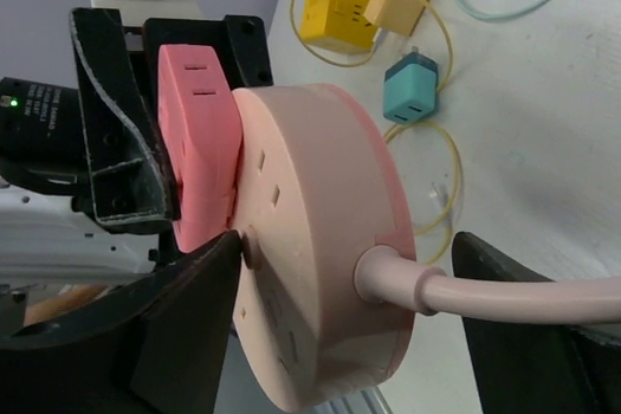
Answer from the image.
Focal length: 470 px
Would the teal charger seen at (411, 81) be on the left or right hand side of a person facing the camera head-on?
left
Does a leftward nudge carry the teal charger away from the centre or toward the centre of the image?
toward the centre
